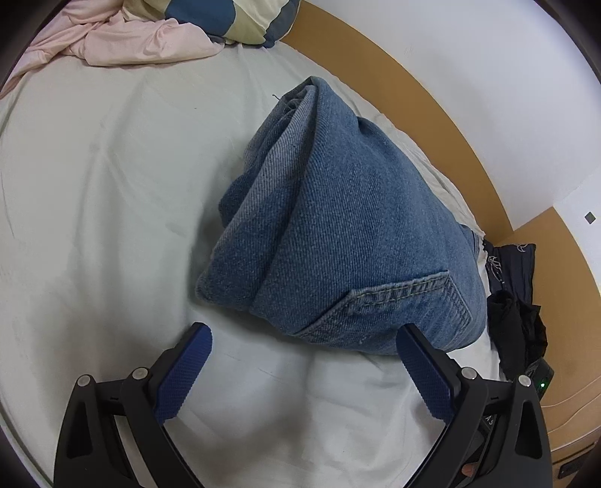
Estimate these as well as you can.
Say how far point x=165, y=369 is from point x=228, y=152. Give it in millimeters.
From point x=165, y=369 to point x=228, y=152 it is 181 mm.
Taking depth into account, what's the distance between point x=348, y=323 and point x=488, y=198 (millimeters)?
The distance separating point x=348, y=323 and point x=488, y=198 is roughly 1196 mm.
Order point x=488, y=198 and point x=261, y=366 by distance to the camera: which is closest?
Of point x=488, y=198 and point x=261, y=366, the camera is closer to point x=261, y=366.
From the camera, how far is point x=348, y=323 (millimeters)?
The camera sees point x=348, y=323 at a depth of 105 mm.
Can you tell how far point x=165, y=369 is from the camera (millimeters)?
Seen from the camera, point x=165, y=369 lies at a depth of 67 mm.
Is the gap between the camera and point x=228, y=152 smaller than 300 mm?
yes
